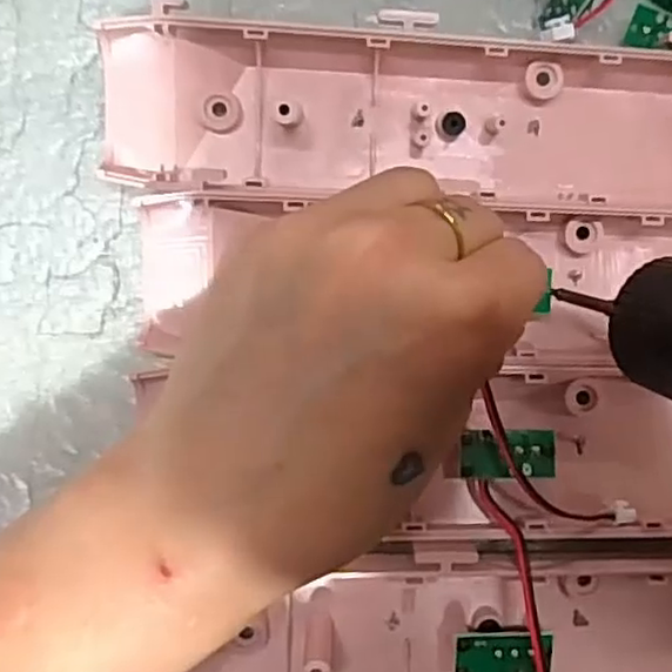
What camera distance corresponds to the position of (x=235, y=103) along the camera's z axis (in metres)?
0.253

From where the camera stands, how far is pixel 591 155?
0.866 feet

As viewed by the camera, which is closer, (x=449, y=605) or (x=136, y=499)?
(x=136, y=499)

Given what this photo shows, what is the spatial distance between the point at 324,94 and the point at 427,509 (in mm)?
138

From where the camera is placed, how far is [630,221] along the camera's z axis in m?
0.242

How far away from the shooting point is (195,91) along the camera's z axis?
0.820 feet

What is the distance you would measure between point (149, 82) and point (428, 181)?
10.3cm

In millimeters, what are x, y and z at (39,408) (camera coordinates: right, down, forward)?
(-90, 22, 257)

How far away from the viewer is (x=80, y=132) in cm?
26.1

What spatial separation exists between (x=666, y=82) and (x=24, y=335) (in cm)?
22.7

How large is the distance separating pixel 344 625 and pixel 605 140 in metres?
0.185

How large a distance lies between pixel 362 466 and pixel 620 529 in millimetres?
112

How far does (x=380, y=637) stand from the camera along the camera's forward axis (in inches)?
9.84

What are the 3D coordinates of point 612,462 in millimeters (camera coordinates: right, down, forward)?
(91, 42, 247)

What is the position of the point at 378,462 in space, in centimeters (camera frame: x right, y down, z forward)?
(1.0, 2.6, 16.4)

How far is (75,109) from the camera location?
0.262 metres

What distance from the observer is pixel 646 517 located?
9.22 inches

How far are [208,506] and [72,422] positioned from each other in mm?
107

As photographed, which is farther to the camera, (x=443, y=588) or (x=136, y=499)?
(x=443, y=588)

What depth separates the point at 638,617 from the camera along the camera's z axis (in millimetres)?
252
